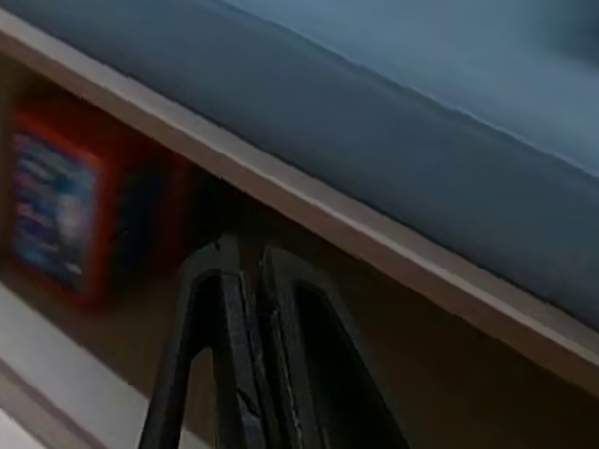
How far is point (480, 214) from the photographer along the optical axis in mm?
523

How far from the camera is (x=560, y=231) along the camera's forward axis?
49.7 centimetres

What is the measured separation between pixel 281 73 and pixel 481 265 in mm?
163

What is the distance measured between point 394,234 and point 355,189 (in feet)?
0.13

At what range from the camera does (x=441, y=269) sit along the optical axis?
1.763ft

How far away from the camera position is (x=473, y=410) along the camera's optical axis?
39.27 inches

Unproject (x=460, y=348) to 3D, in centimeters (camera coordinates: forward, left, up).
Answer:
(107.3, -17.6, -13.9)

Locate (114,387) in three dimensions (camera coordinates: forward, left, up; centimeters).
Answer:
(90.2, 18.3, -16.0)

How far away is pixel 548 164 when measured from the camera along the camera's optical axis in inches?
19.19

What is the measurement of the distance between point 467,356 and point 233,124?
0.55 m

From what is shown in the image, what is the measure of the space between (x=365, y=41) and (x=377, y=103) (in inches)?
1.51

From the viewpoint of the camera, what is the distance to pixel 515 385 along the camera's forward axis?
3.413 feet

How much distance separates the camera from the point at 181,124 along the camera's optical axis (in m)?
0.62

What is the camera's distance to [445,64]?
0.54m

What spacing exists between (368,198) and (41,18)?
0.30m

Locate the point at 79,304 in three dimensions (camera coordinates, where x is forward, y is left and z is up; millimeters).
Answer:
(977, 235, -84)

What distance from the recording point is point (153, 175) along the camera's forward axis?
3.044 feet

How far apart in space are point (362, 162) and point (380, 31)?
0.245ft
